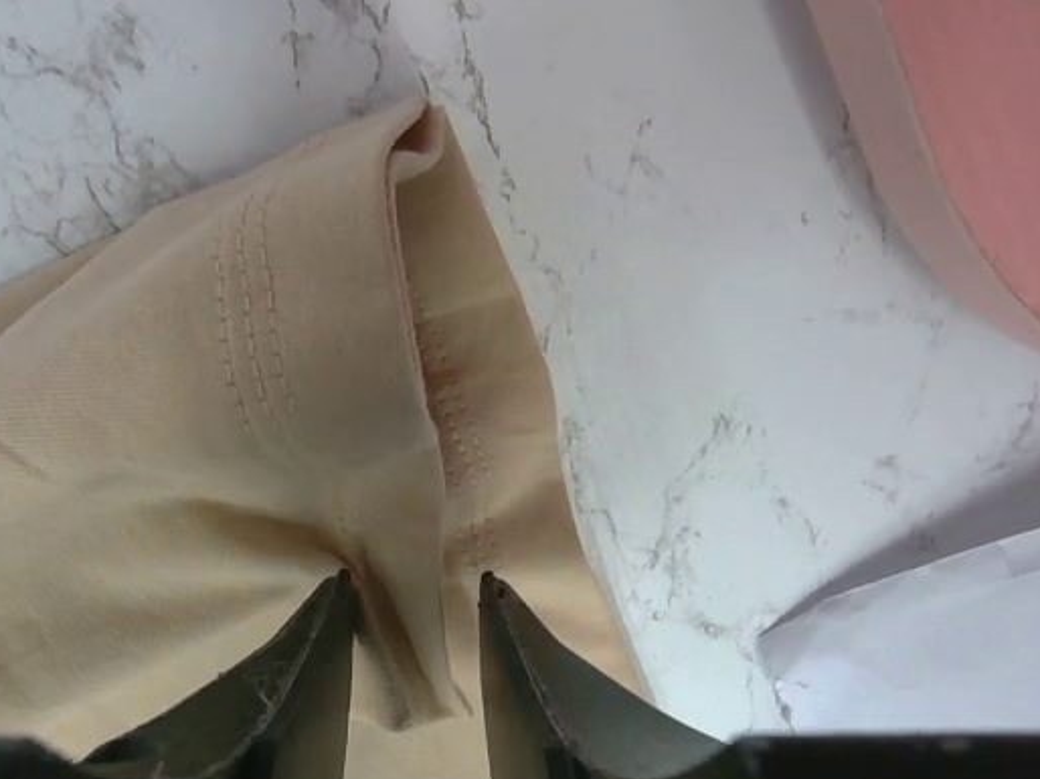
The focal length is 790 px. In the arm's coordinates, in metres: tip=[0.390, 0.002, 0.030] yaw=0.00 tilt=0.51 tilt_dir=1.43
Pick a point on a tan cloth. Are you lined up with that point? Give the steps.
Tan cloth: at (61, 496)
Going straight down, the gripper lands at: (415, 597)
Offset right in the picture: about -0.058 m
Offset up in the picture: about 0.026 m
Picture right, in the arm's axes = (cos(yaw), sin(yaw)) = (cos(0.00), sin(0.00)) = (1.000, 0.000)
Picture up, in the arm's axes = (-sin(yaw), cos(yaw)) = (0.000, 1.000)
Move = offset right * picture right + offset up * picture up = -0.058 * (1.000, 0.000) + 0.026 * (0.000, 1.000) = (-0.058, 0.026) m
Target = tip + move = (0.390, 0.002) + (-0.058, 0.026) = (0.332, 0.028) m
Distance to move = sqrt((-0.058)^2 + 0.026^2) = 0.064 m
Lined up (within 0.02 m)? 0.064 >= 0.02, so no
